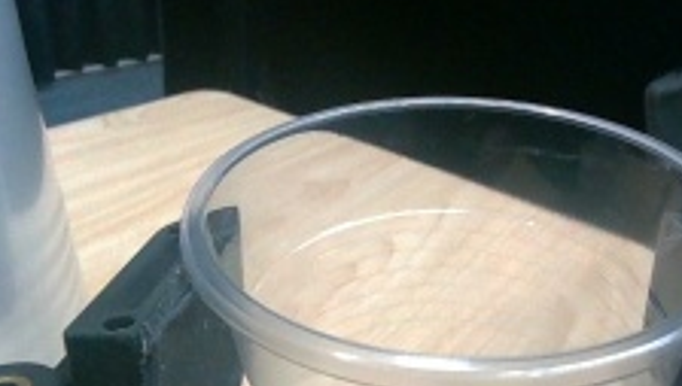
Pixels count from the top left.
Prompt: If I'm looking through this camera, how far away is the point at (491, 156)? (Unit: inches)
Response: Close to 5.0 in.

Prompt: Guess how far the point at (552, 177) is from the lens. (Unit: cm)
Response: I'd estimate 12.2 cm.

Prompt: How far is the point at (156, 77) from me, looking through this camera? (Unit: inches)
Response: That's 93.9 in.

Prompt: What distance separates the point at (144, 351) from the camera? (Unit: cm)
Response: Looks like 7.2 cm.

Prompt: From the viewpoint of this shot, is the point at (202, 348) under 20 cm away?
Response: Yes

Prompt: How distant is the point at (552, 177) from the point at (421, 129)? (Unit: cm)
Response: Somewhere around 2.6 cm.

